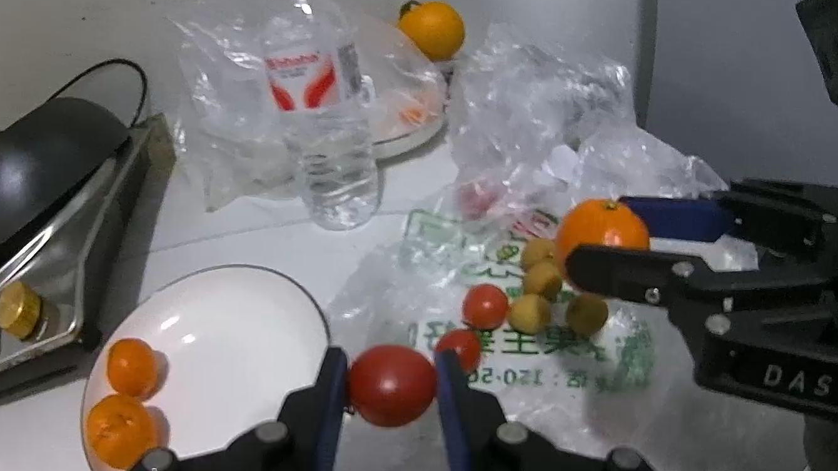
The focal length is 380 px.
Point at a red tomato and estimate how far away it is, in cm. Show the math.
Location: (393, 385)
Endpoints: (392, 344), (392, 428)
Apparent span = 428 - 344 = 84 px
Physical span: about 2.6 cm
Distance from the camera = focal length * physical span / apparent span = 380 * 2.6 / 84 = 11.8 cm
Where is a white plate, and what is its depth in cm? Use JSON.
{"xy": [242, 324], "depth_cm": 24.2}
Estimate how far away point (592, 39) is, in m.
0.61
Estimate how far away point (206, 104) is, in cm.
29.9
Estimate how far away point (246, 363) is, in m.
0.22
